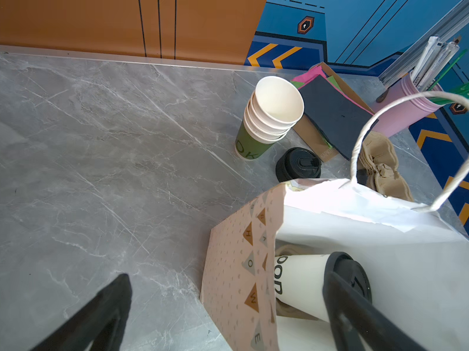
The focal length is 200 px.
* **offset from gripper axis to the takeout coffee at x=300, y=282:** right by 10 centimeters / down by 16 centimeters
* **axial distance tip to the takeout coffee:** 12 centimeters
